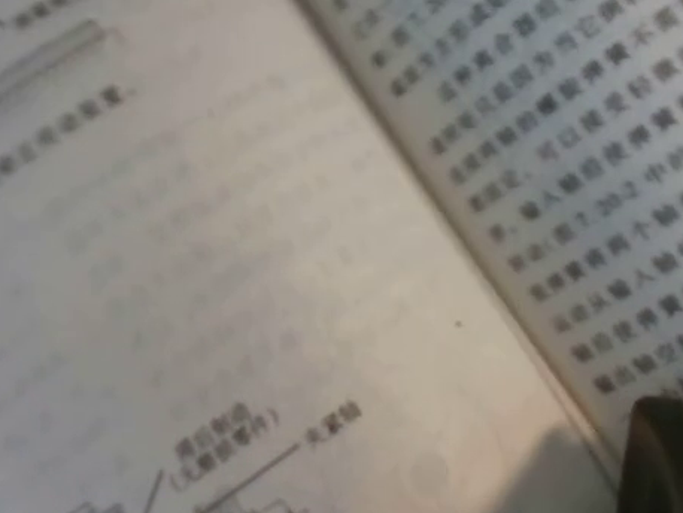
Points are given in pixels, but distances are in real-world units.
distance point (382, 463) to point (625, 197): 46 millimeters
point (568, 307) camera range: 122 millimeters
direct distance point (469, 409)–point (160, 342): 41 millimeters
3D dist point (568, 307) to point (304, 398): 38 millimeters
